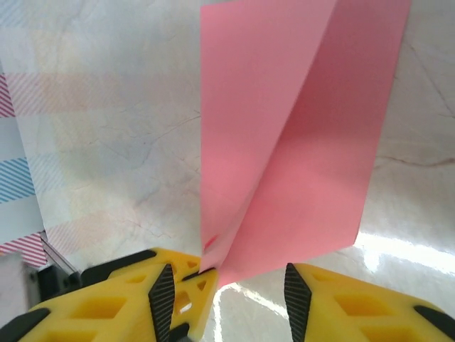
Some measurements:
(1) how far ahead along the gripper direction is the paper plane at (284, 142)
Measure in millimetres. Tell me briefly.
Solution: Approx. 63 mm.
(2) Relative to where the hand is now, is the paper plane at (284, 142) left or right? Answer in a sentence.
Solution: That's right.
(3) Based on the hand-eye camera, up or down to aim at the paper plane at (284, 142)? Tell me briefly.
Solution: Direction: up.
